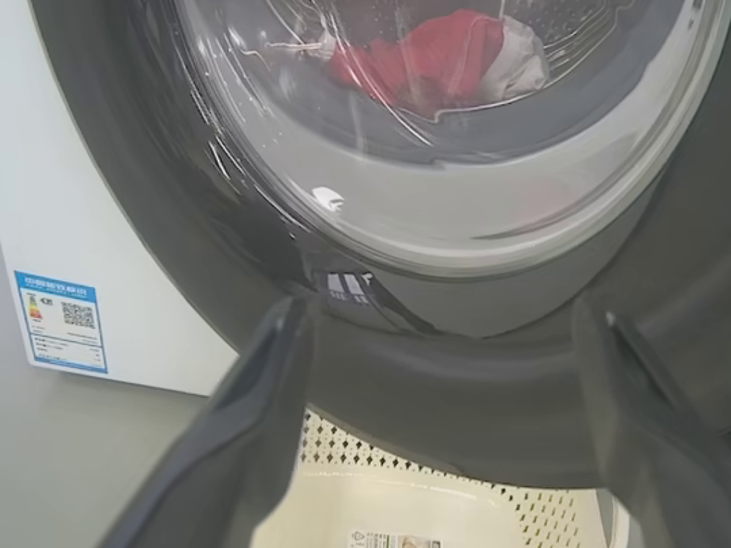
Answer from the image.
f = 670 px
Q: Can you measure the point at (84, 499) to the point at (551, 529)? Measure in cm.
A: 36.6
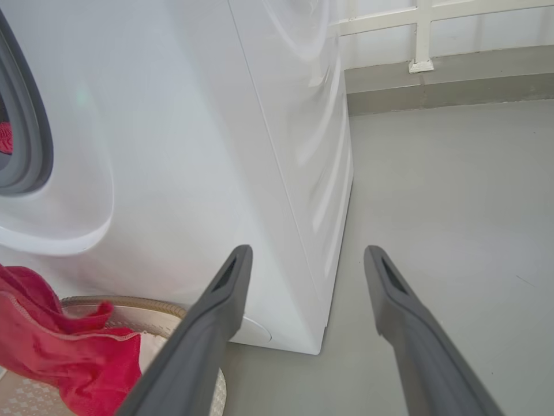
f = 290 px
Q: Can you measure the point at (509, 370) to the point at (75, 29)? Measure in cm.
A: 47.6
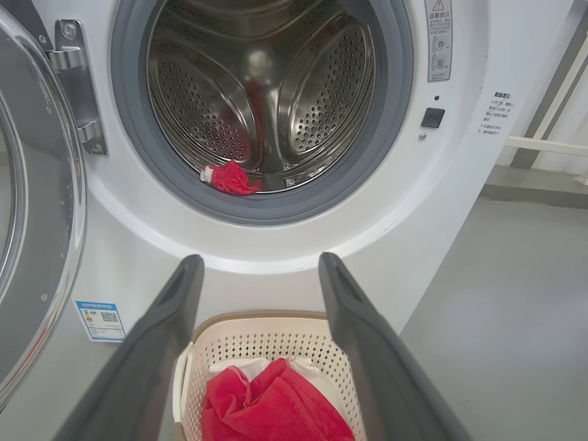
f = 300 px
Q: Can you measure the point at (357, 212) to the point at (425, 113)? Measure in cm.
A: 14.2
